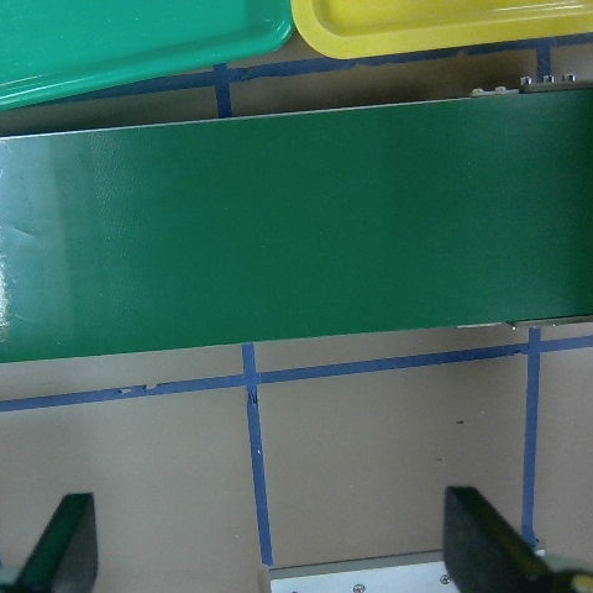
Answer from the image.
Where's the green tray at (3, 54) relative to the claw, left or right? left
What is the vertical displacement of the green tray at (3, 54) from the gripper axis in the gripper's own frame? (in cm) up 20 cm
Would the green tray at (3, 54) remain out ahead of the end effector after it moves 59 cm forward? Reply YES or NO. NO
